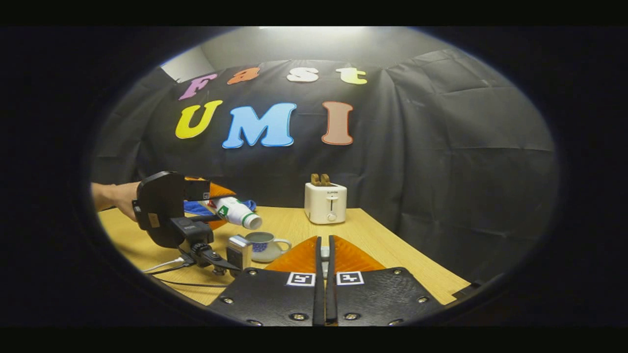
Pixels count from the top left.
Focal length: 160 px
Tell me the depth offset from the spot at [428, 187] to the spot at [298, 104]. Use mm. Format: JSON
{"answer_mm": 209}
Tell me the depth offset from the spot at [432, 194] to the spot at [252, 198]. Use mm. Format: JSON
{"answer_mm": 250}
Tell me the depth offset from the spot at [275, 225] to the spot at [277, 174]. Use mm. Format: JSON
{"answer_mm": 215}
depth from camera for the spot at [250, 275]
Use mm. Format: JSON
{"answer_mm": 63}
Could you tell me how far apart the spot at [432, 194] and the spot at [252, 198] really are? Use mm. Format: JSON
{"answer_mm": 796}
